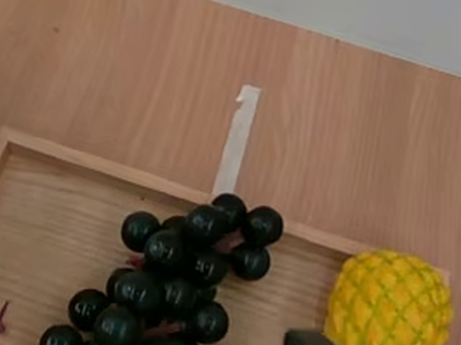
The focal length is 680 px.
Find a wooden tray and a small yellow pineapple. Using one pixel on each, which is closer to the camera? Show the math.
Wooden tray: pixel (33, 236), depth ≈ 36.6 cm
Small yellow pineapple: pixel (388, 317), depth ≈ 30.9 cm
Compare the depths: 30.9 < 36.6
Closer: small yellow pineapple
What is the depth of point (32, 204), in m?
0.373
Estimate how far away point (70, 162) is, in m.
0.372
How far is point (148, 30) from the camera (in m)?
0.442
